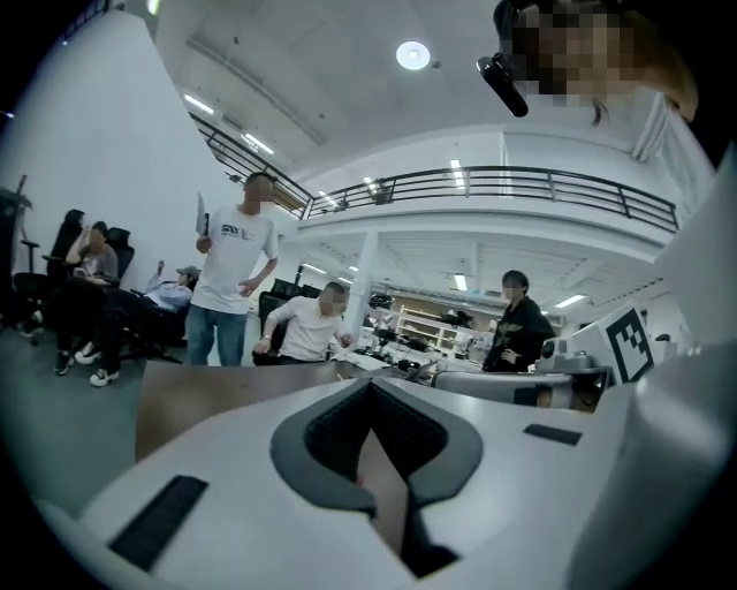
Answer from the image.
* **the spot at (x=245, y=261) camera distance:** 103.3 centimeters
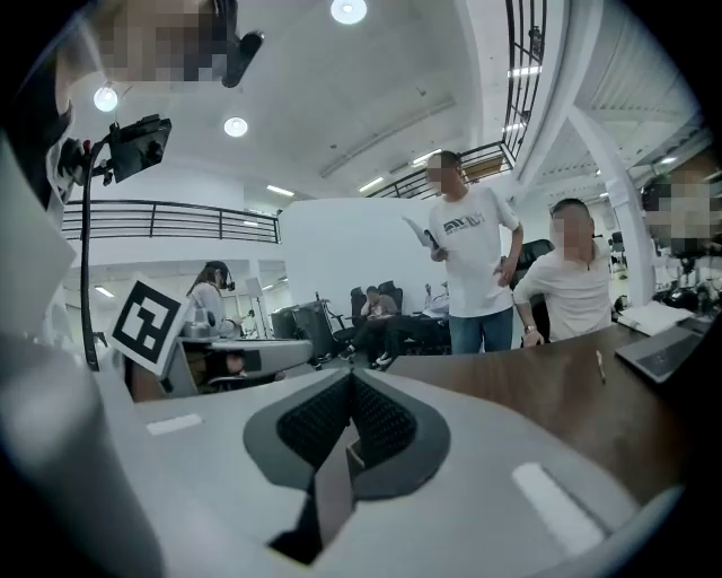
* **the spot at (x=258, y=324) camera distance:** 336.3 centimeters
